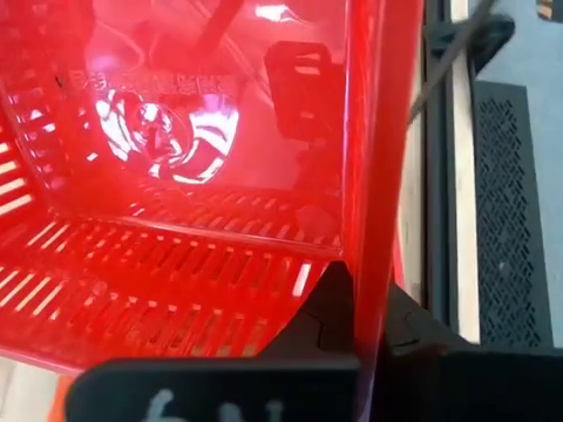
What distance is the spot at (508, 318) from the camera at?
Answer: Maybe 21.4 inches.
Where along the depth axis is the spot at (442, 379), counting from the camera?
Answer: Around 1.8 inches.
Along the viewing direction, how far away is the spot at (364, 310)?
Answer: The depth is 2.5 inches.
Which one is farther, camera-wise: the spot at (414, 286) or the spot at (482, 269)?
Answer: The spot at (482, 269) is farther.
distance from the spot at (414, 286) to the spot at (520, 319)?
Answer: About 15.6 inches apart.
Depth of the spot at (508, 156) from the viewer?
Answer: Its depth is about 24.3 inches.
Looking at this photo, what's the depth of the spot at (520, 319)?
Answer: It's roughly 21.4 inches from the lens.
